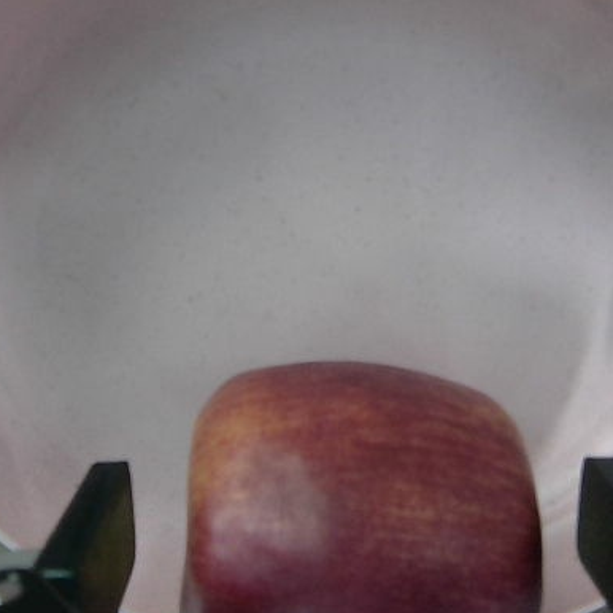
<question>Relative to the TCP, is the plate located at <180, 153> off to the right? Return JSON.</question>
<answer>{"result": false}</answer>
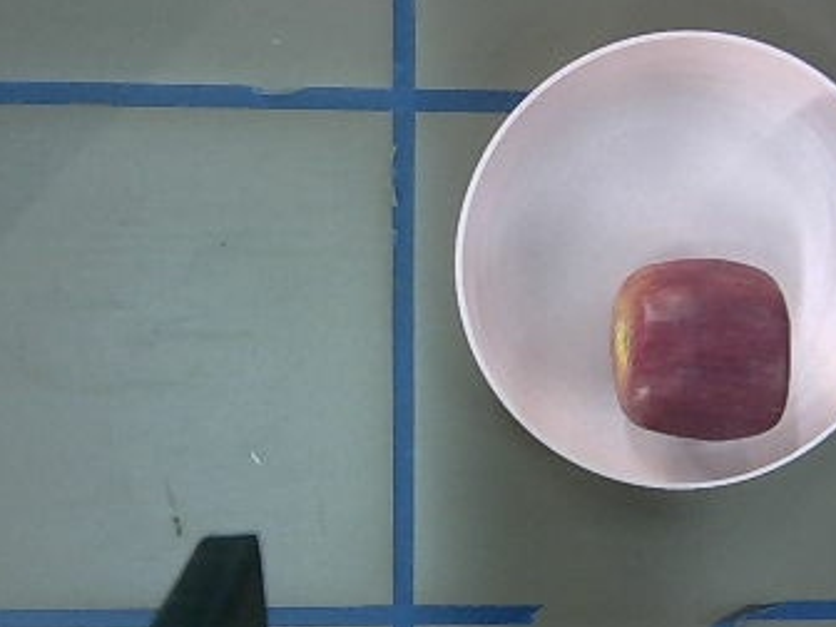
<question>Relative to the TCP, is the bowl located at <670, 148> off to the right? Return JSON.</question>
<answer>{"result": true}</answer>
